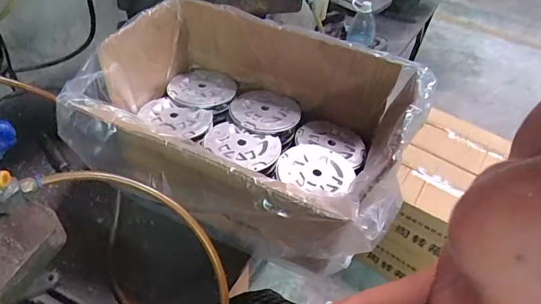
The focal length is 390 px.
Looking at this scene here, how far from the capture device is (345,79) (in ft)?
2.316

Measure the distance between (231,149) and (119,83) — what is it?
0.222 meters

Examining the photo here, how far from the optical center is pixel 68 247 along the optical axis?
736mm

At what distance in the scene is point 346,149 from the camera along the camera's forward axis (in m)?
0.726

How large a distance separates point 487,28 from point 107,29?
2.153 metres

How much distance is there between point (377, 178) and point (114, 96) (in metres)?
0.455

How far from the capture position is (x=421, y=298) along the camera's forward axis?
517 millimetres

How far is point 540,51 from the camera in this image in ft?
7.476

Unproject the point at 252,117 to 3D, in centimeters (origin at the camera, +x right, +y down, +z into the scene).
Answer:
(-3.3, -6.7, 73.6)

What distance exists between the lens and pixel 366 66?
0.677 metres

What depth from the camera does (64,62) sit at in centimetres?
108.3

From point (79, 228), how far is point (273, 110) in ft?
1.481

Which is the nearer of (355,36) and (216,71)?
(216,71)

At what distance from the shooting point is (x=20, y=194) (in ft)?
1.362

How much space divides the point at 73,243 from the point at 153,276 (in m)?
0.180

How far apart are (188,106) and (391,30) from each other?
1.331 m

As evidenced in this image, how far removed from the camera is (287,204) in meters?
0.479

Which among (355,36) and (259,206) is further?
(355,36)

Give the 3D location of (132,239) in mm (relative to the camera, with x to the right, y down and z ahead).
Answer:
(-266, 168, 746)

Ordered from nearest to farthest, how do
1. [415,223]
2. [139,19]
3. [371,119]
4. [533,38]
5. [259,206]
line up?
[259,206] < [139,19] < [371,119] < [415,223] < [533,38]

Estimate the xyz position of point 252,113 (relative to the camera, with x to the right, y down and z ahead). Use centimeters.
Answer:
(-3.4, -7.4, 74.4)

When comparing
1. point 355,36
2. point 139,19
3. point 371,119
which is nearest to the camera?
point 139,19

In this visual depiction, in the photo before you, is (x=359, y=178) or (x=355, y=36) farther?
(x=355, y=36)
